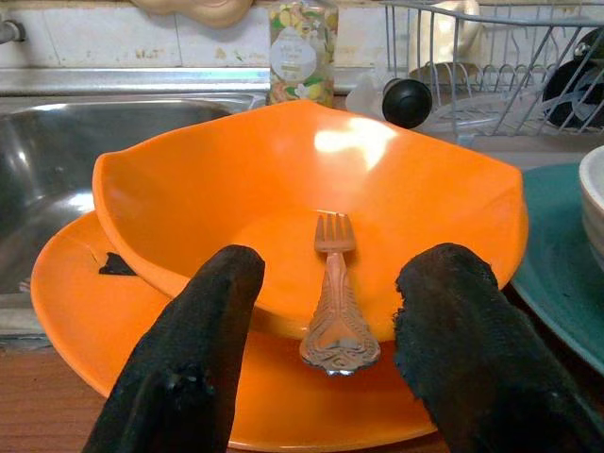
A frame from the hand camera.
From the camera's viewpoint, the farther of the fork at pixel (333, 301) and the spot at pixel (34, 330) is the spot at pixel (34, 330).
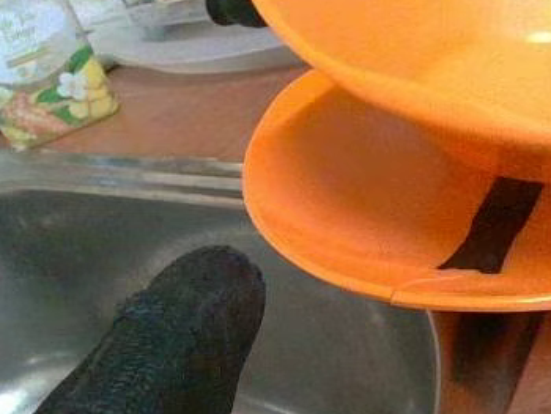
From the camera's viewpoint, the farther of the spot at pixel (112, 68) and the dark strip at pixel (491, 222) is the spot at pixel (112, 68).
